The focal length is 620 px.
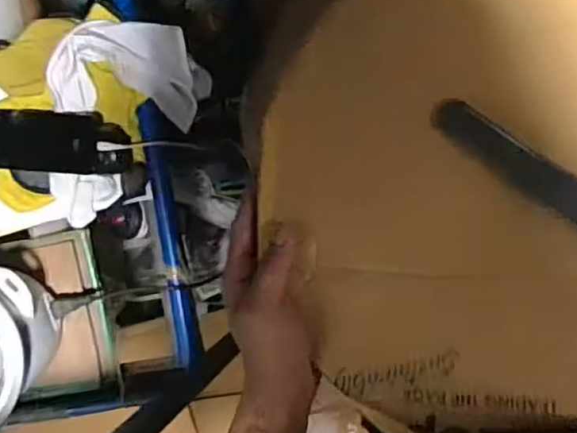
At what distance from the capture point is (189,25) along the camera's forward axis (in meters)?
1.450

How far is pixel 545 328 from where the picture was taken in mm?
428

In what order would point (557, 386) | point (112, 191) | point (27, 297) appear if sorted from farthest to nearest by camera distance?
point (112, 191)
point (27, 297)
point (557, 386)

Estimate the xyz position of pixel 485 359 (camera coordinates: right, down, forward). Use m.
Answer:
(0.144, 0.103, 0.434)

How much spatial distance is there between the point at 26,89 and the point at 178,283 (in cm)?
32.8

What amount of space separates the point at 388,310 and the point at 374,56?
0.187m

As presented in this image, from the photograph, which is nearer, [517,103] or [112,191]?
[517,103]

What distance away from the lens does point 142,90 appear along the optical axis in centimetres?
85.4

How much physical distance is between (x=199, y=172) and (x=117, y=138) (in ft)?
1.744

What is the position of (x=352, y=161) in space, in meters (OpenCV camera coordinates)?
(0.050, -0.041, 0.455)

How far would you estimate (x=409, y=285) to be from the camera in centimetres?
45.0

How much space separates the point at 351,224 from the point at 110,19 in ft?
1.852

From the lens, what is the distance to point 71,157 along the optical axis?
0.849 meters

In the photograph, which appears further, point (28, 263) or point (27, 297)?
point (28, 263)

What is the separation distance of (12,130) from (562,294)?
727mm

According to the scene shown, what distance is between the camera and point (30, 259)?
3.063ft

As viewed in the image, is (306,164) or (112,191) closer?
(306,164)

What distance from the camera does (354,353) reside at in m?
0.448

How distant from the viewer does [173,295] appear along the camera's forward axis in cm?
88.3

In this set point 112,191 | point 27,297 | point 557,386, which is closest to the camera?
point 557,386

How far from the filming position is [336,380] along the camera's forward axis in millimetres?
451

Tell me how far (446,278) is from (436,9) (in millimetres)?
198

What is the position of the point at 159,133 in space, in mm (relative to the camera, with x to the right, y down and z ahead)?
(-172, -118, 899)
